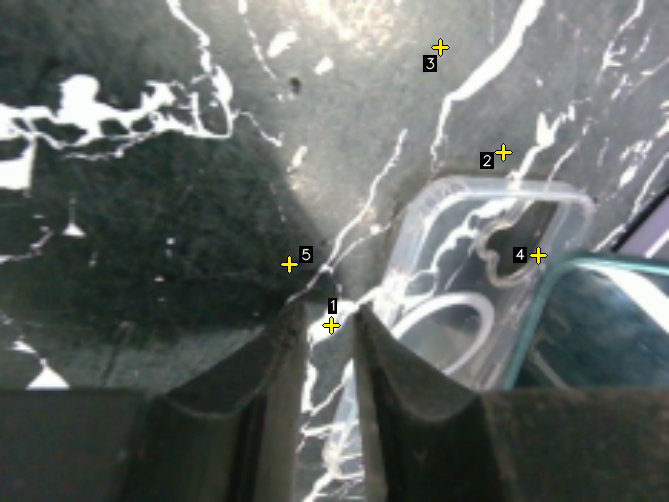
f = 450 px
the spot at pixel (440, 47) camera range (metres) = 0.116
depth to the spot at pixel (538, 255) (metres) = 0.184
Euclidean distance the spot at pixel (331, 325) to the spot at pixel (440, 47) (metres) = 0.094
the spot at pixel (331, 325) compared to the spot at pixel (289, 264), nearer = spot at pixel (289, 264)
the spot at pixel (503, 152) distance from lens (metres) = 0.145
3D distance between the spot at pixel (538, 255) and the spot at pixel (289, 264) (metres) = 0.108
